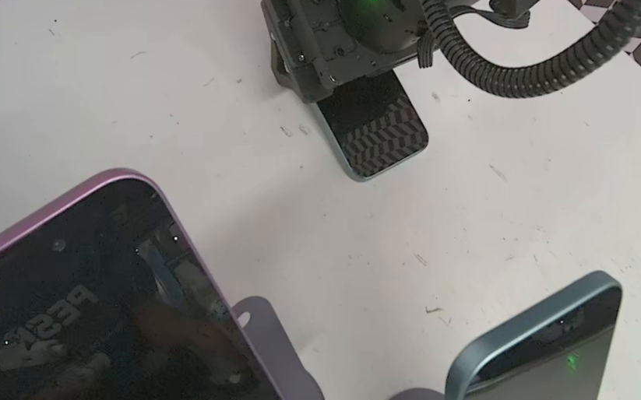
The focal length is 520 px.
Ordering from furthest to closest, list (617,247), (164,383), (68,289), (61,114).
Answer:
1. (617,247)
2. (61,114)
3. (164,383)
4. (68,289)

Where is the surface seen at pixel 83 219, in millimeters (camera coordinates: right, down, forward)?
(-60, 4, 147)

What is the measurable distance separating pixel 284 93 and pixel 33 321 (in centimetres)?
27.0

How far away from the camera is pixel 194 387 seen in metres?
0.189

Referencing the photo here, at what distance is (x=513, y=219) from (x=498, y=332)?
0.245 metres

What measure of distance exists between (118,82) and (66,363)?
0.254m

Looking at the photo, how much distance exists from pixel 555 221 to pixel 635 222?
73 mm

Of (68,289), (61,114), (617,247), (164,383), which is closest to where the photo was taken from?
(68,289)

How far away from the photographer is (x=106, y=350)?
6.53 inches

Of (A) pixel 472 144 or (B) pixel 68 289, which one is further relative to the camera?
(A) pixel 472 144

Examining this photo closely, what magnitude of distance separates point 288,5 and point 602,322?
0.764 ft

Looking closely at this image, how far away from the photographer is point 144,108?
0.368 meters

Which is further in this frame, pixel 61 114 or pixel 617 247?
pixel 617 247

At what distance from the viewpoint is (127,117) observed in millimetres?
364

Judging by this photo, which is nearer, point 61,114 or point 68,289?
point 68,289

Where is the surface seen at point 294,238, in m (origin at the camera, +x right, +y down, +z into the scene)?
(-0.013, 0.022, 0.345)

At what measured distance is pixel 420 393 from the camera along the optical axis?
0.312 metres

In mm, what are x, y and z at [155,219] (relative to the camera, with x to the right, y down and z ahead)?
(-45, 5, 159)

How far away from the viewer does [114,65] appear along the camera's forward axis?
38.0 centimetres

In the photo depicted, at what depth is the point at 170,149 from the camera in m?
0.358

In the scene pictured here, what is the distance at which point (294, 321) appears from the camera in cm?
32.2

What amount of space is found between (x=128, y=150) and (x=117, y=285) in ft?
0.692

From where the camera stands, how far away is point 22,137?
0.346m
